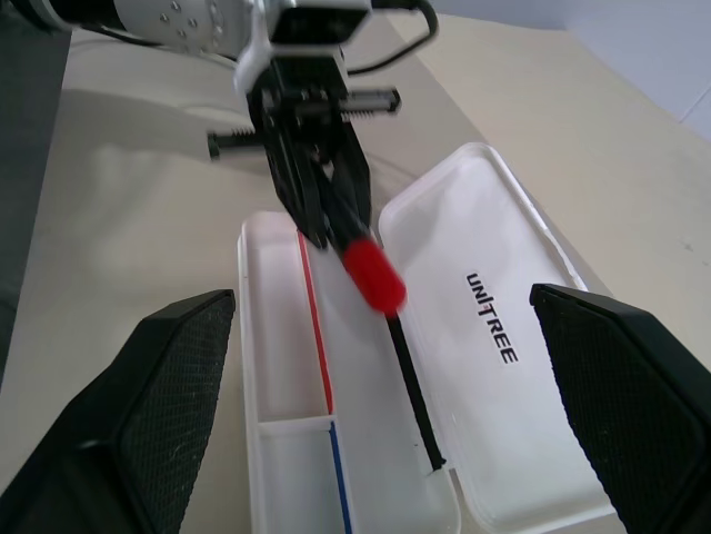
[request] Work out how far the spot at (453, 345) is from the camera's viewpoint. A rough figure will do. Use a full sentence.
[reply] Relative to the camera, the spot at (453, 345) sits at a depth of 23 centimeters.
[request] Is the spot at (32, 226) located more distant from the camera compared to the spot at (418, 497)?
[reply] yes
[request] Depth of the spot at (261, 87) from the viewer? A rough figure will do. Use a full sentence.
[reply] Along the camera's viewing axis, the spot at (261, 87) is 21 centimeters out.
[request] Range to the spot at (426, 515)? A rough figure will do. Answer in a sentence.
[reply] The distance between the camera and the spot at (426, 515) comes out to 20 centimeters.
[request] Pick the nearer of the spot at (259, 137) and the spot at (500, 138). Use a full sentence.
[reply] Of the spot at (259, 137) and the spot at (500, 138), nearest the camera position is the spot at (259, 137).
